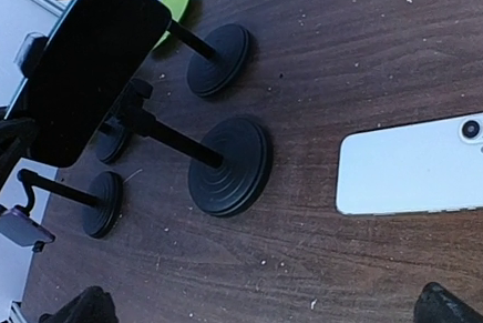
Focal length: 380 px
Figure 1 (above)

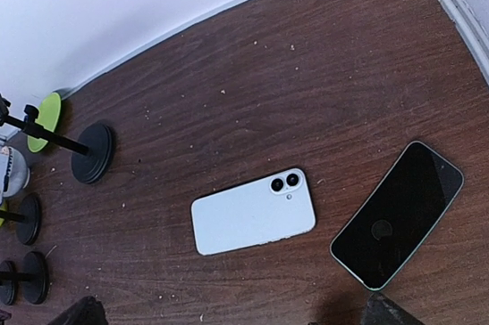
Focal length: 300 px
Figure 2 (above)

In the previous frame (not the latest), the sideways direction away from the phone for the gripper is left.
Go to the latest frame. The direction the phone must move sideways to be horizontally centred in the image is left.
